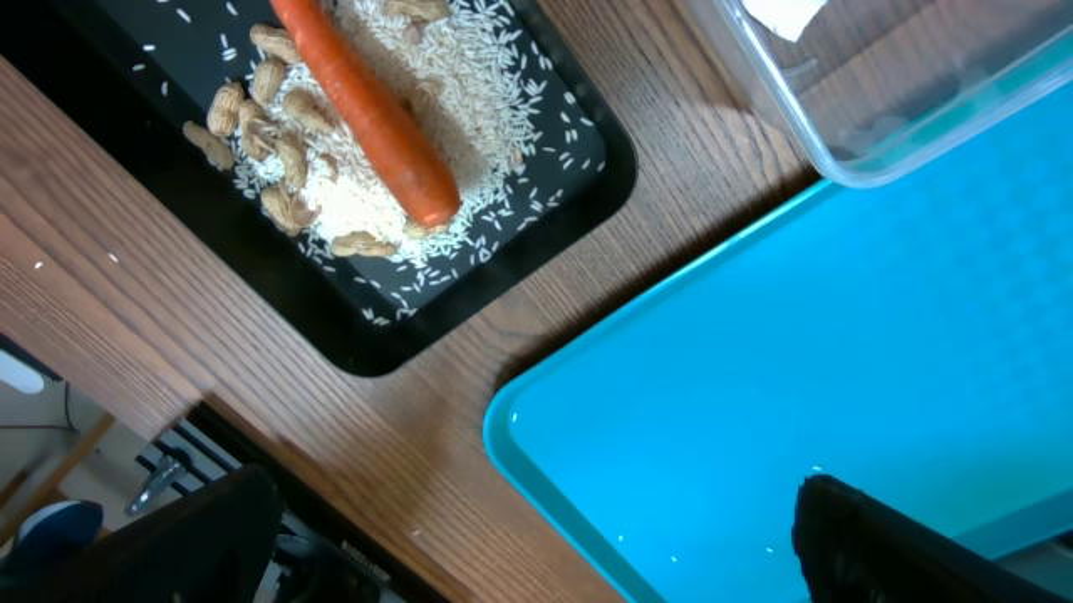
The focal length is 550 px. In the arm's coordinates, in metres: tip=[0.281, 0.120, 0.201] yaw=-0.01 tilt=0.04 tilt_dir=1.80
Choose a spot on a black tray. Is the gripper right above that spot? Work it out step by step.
Black tray: pixel (69, 44)
Where the gripper would land: (541, 208)
Error right in the picture ≈ -0.218 m
Error up in the picture ≈ 0.076 m
Picture right, in the arm's axes = (cos(yaw), sin(yaw)) = (cos(-0.01), sin(-0.01)) = (1.000, -0.010)
Picture up, in the arm's axes = (-sin(yaw), cos(yaw)) = (0.010, 1.000)
Move = error right × picture right + error up × picture up = -0.218 × (1.000, -0.010) + 0.076 × (0.010, 1.000) = (-0.217, 0.078) m
Target = tip + move = (0.281, 0.120) + (-0.217, 0.078) = (0.064, 0.198) m
Distance to move = √((-0.217)² + 0.078²) = 0.231 m
Lined up (within 0.02 m)? 0.231 ≥ 0.02, so no
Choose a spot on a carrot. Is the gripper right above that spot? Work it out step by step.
Carrot: pixel (414, 175)
Where the gripper would land: (541, 208)
Error right in the picture ≈ -0.056 m
Error up in the picture ≈ 0.023 m
Picture right, in the arm's axes = (cos(yaw), sin(yaw)) = (cos(-0.01), sin(-0.01)) = (1.000, -0.010)
Picture up, in the arm's axes = (-sin(yaw), cos(yaw)) = (0.010, 1.000)
Move = error right × picture right + error up × picture up = -0.056 × (1.000, -0.010) + 0.023 × (0.010, 1.000) = (-0.056, 0.024) m
Target = tip + move = (0.281, 0.120) + (-0.056, 0.024) = (0.225, 0.144) m
Distance to move = √((-0.056)² + 0.024²) = 0.061 m
Lined up (within 0.02 m)? 0.061 ≥ 0.02, so no
